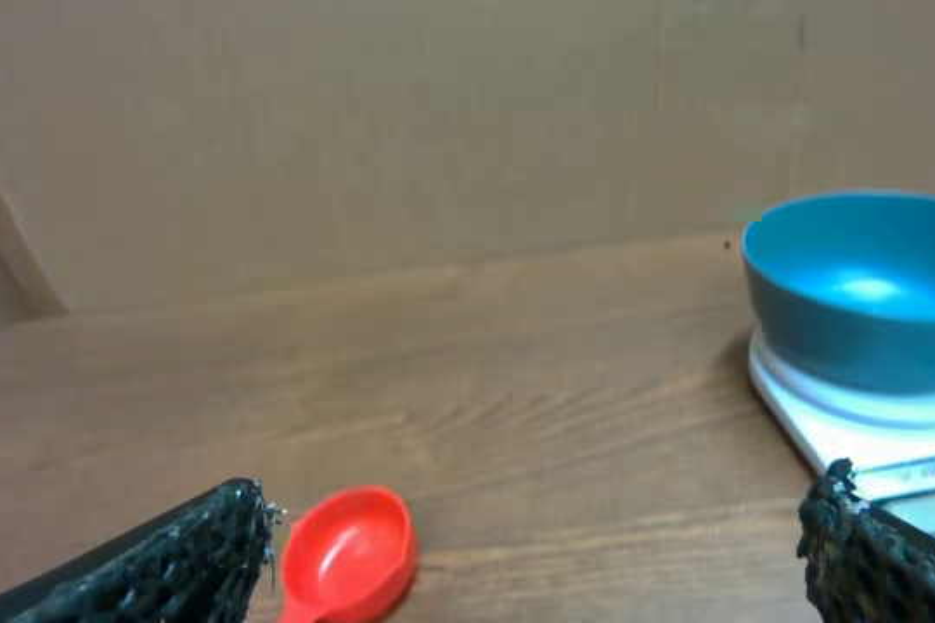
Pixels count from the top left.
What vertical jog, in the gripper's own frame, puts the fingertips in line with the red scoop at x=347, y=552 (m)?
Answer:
Down: 0.167 m.
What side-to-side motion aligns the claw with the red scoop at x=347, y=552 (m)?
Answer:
Left: 0.101 m.
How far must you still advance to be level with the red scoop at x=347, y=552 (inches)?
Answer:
5.3 in.
